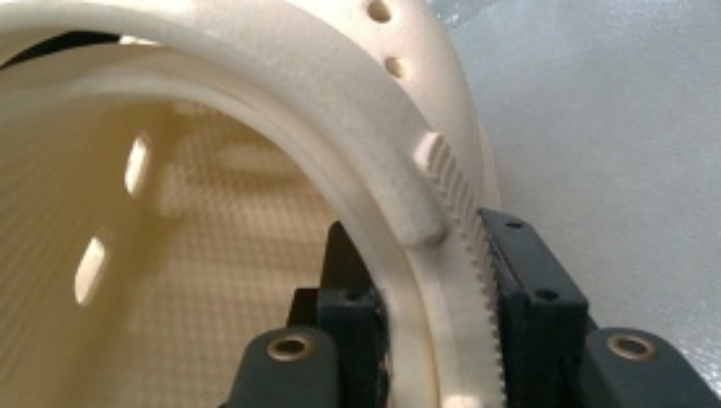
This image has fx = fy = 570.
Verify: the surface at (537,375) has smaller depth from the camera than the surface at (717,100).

yep

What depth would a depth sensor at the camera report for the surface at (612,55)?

217mm

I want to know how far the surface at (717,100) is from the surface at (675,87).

15mm

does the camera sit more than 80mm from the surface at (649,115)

yep

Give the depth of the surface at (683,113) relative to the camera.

190mm

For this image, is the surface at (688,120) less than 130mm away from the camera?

nope

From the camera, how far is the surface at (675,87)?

196mm

